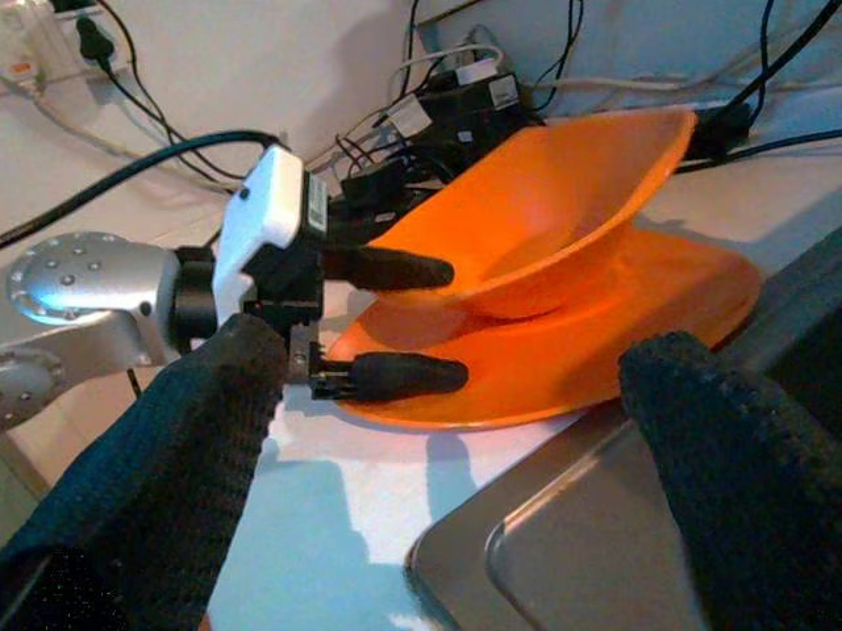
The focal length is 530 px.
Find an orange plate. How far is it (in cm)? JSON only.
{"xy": [533, 222], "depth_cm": 34.5}
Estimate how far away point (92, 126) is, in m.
0.626
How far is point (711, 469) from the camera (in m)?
0.074
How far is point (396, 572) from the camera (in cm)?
18.0
